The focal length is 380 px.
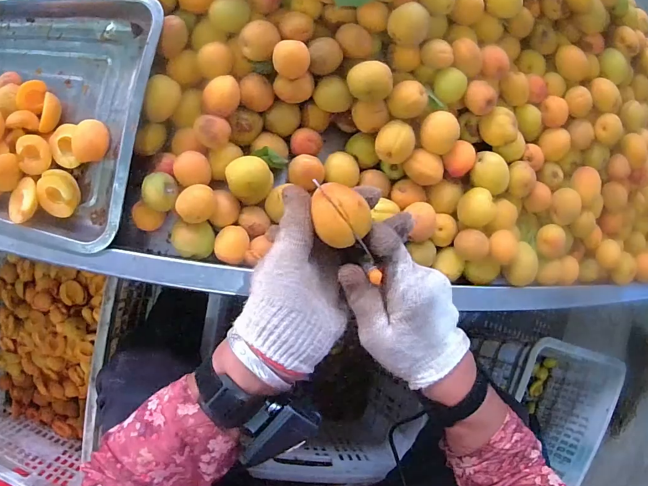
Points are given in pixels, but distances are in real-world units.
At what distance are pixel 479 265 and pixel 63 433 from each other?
862mm

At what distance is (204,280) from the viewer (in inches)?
12.75

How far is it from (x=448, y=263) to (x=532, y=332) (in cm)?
70.6

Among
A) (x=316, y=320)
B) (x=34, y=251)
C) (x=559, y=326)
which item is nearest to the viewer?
(x=316, y=320)

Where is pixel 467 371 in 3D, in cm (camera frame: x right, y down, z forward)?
(12.0, 10.8, 28.9)

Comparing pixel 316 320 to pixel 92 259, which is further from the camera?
pixel 92 259

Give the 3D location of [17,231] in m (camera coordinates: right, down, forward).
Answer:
(-0.296, 0.000, 0.282)

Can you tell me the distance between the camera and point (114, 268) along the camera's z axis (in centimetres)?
31.2

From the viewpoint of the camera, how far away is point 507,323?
35.76 inches

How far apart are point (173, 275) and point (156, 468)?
0.566 ft

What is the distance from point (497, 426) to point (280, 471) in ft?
1.099

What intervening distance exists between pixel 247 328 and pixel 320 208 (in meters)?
0.097

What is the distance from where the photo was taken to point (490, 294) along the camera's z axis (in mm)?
399

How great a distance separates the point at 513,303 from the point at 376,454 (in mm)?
377

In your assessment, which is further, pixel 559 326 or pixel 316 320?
pixel 559 326

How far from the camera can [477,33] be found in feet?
1.192

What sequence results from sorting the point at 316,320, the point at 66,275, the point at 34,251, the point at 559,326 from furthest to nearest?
the point at 559,326, the point at 66,275, the point at 34,251, the point at 316,320

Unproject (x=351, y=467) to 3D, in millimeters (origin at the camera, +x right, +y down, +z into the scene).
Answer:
(55, 368, 543)

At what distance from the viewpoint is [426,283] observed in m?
0.273

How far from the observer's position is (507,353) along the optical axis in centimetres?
68.2

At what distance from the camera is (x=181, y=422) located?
24.9cm

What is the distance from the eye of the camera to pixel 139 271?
317mm
